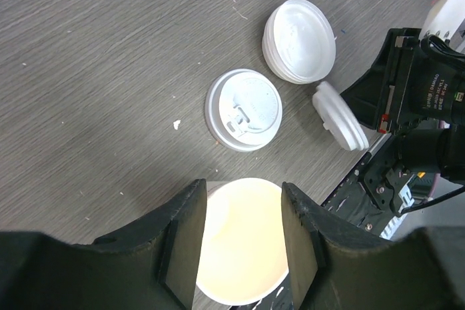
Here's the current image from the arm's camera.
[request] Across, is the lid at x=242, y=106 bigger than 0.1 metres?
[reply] no
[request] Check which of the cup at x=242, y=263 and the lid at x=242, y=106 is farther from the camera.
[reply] the lid
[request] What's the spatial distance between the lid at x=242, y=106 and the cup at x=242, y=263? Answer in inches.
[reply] 6.2 inches
